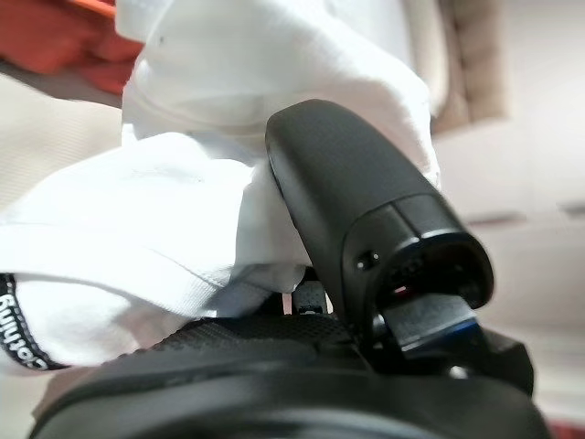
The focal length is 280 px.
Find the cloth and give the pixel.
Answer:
(228, 183)

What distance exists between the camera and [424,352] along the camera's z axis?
1.85 inches
